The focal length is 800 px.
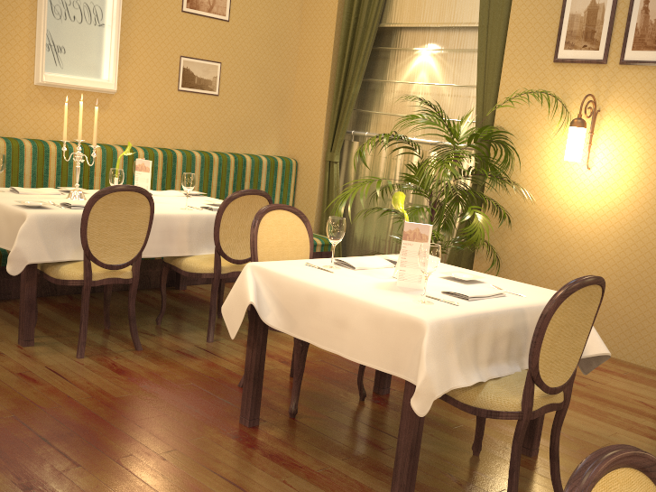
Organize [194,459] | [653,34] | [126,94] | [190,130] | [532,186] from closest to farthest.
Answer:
1. [194,459]
2. [653,34]
3. [532,186]
4. [126,94]
5. [190,130]

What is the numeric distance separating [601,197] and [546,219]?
1.50ft

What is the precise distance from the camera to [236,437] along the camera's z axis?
3.49m

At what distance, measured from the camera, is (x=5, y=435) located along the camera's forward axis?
3.25 m

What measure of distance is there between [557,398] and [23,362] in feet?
8.83

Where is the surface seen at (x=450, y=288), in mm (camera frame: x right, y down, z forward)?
(529, 183, 3439)

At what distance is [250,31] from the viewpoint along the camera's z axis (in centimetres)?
738

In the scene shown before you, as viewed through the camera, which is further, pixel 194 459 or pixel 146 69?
pixel 146 69

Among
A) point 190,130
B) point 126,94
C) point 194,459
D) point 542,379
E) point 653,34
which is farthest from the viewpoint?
point 190,130

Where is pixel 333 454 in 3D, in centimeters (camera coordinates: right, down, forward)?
(2, 90, 341)

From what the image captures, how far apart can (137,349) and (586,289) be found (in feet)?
8.68

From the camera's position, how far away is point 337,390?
14.0 feet

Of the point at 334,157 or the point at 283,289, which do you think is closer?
the point at 283,289

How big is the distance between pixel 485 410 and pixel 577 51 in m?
3.62

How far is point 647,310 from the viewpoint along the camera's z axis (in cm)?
544

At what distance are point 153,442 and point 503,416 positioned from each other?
1447 mm

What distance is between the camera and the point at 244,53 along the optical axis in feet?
24.2

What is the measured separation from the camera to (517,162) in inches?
242

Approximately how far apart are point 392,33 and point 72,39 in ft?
9.09

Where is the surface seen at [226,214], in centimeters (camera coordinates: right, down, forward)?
(-60, -19, 478)

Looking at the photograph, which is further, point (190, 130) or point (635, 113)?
point (190, 130)

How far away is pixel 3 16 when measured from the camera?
5.82 metres

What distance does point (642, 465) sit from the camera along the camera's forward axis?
4.11 feet
